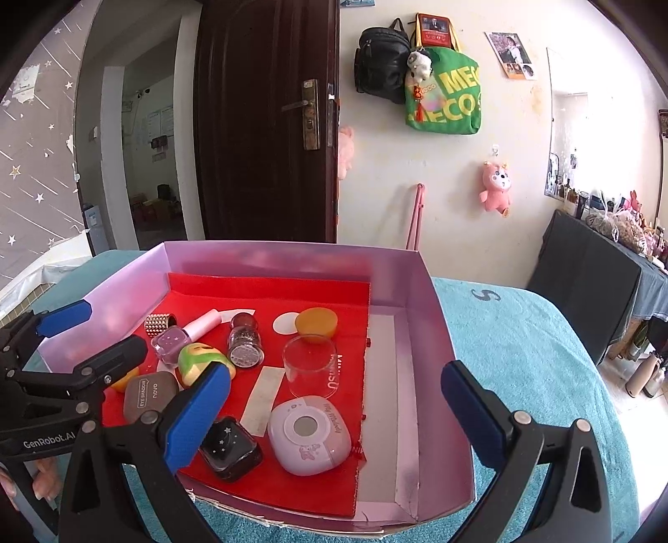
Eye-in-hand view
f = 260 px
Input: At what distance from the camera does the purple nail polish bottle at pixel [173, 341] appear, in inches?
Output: 7.7
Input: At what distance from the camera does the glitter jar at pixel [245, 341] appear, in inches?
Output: 7.5
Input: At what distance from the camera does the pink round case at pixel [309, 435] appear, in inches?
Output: 5.0
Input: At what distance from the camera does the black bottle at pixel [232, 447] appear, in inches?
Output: 4.7
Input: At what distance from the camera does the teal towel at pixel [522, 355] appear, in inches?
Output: 8.0
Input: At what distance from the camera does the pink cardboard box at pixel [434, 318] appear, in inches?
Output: 6.5
